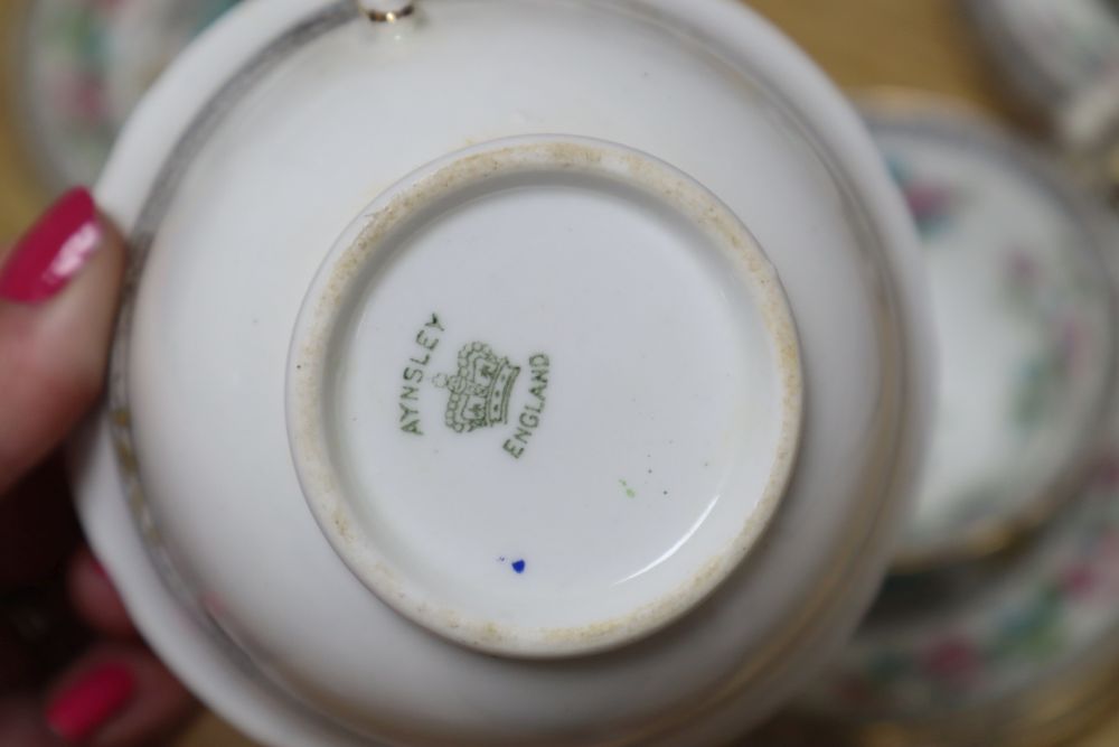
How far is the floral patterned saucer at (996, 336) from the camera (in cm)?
31.4
